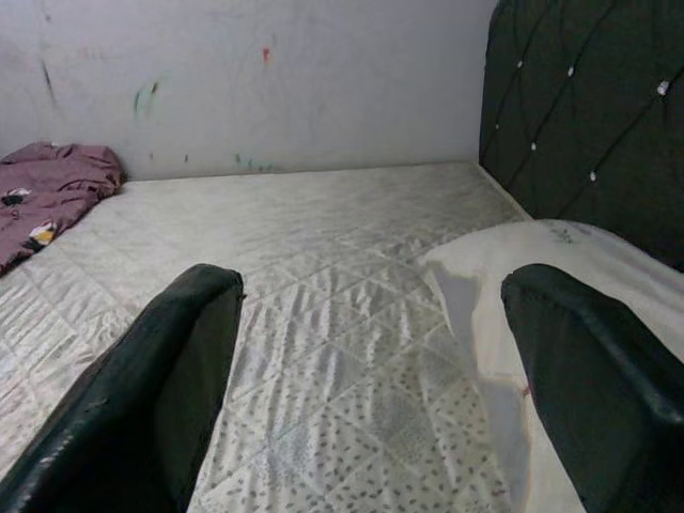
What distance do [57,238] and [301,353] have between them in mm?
854

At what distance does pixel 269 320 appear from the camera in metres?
0.780

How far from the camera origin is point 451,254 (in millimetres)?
743

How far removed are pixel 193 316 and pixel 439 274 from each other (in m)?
0.690

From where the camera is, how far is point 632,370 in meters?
0.065

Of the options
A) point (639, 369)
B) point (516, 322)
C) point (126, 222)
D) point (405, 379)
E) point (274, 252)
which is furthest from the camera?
point (126, 222)

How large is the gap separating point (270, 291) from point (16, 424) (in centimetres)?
43.3

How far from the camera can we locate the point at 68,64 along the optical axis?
55.30 inches

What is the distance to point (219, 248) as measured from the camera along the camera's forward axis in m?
1.041

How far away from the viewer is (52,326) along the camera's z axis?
0.807 metres

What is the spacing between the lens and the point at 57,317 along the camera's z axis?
827 millimetres

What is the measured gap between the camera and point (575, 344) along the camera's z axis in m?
0.077

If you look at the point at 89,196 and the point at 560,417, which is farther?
the point at 89,196

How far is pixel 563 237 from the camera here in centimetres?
64.1

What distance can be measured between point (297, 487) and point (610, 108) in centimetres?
77.5

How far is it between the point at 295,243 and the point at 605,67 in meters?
0.703

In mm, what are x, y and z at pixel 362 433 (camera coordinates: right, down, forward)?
(27, 233, 559)

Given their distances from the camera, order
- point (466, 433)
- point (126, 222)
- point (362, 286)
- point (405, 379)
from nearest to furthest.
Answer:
point (466, 433)
point (405, 379)
point (362, 286)
point (126, 222)

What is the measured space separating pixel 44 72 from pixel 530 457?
5.612 ft

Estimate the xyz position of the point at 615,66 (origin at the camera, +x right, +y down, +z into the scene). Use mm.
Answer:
(461, -312, 737)

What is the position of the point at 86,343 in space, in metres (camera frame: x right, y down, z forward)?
(-0.443, 0.160, 0.754)

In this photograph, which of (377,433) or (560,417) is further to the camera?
(377,433)
